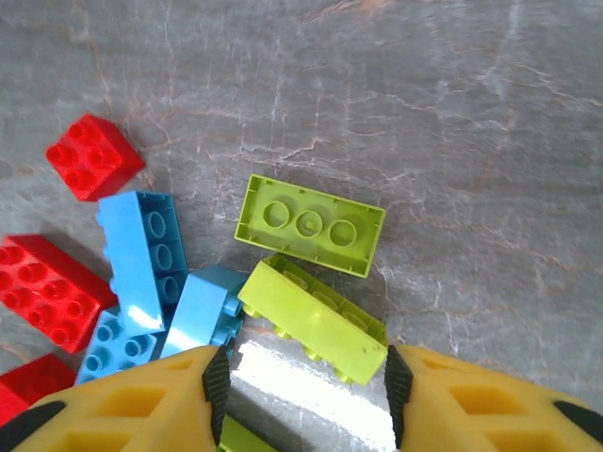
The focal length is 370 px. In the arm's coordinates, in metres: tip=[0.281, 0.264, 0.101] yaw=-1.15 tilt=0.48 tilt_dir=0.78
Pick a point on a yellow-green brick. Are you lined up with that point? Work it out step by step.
Yellow-green brick: pixel (316, 322)
Where the gripper would land: (331, 308)
Offset right in the image ≈ -0.006 m
Offset up in the image ≈ -0.005 m
Image right, in the arm's axes = (cos(yaw), sin(yaw)) = (cos(-1.15), sin(-1.15)) = (0.408, -0.913)
Image up, in the arm's axes = (-sin(yaw), cos(yaw)) = (0.913, 0.408)
Move = offset right · image right + offset up · image up = -0.006 · (0.408, -0.913) + (-0.005) · (0.913, 0.408) = (-0.007, 0.003) m
Goal = tip + move = (0.281, 0.264) + (-0.007, 0.003) = (0.274, 0.267) m
Length of the move = √((-0.007)² + 0.003²) = 0.008 m
Lined up (within 0.02 m)? 0.008 < 0.02, so yes
